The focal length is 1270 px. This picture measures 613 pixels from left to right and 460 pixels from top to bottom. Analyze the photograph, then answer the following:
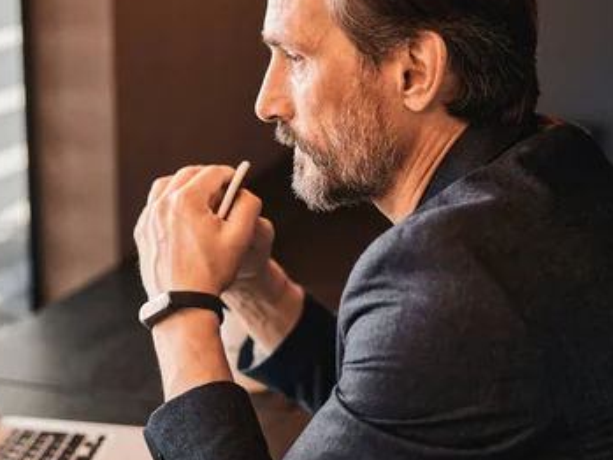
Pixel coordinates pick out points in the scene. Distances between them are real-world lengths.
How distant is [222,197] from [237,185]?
3cm

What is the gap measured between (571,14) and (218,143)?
2.49 ft

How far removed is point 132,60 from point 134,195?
231 mm

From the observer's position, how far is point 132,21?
6.88 ft

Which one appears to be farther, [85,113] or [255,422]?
[85,113]

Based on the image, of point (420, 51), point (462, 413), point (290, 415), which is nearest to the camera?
point (462, 413)

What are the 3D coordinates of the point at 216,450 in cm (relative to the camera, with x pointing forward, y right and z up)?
(100, -7, -18)

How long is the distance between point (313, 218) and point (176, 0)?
48cm

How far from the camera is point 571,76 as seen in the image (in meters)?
2.61

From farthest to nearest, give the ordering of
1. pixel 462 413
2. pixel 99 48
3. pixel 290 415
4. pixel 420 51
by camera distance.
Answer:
pixel 99 48, pixel 290 415, pixel 420 51, pixel 462 413

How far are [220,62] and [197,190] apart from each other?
1.34 metres

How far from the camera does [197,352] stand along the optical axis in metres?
1.07

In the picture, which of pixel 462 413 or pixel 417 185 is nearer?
pixel 462 413

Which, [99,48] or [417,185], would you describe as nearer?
[417,185]

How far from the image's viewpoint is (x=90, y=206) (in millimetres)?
2129

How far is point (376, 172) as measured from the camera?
1129 millimetres

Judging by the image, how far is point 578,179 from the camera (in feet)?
3.40

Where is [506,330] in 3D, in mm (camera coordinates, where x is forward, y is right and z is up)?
(910, 144, -73)

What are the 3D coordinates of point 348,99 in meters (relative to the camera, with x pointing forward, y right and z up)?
(1.11, 0.04, 0.11)

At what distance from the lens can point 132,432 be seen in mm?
1425

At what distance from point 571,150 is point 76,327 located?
36.4 inches

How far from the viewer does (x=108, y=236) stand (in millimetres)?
2126

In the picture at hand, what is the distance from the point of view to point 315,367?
141cm
